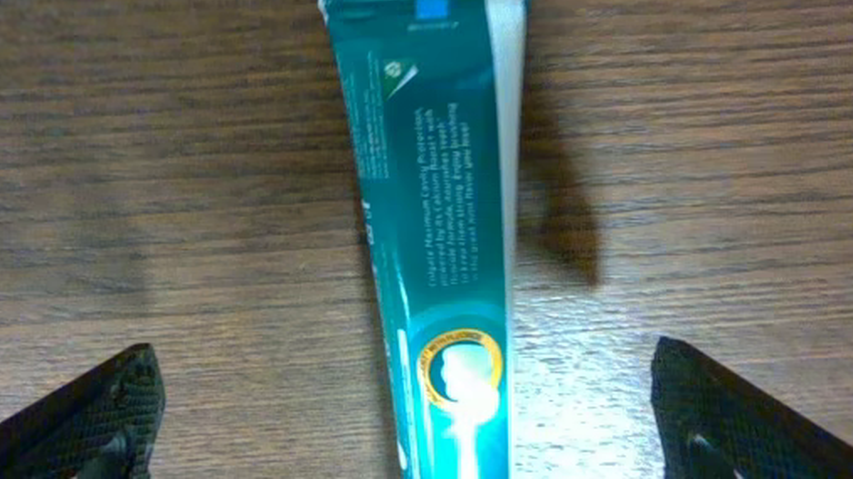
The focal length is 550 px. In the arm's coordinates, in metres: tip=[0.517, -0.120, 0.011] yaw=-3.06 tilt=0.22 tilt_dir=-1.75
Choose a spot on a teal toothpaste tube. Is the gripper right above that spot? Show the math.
Teal toothpaste tube: pixel (421, 10)
Where the gripper would land: (391, 374)
Offset right in the picture ≈ 0.004 m
Offset up in the picture ≈ 0.061 m
Picture right, in the arm's axes = (cos(yaw), sin(yaw)) = (cos(-3.06), sin(-3.06)) = (-0.997, -0.082)
Picture up, in the arm's axes = (-sin(yaw), cos(yaw)) = (0.082, -0.997)
Move = offset right × picture right + offset up × picture up = 0.004 × (-0.997, -0.082) + 0.061 × (0.082, -0.997) = (0.001, -0.061) m
New position = tip + move = (0.517, -0.120) + (0.001, -0.061) = (0.518, -0.181) m
Distance to move = √(0.001² + (-0.061)²) = 0.061 m
Lined up (within 0.02 m)? 0.061 ≥ 0.02, so no
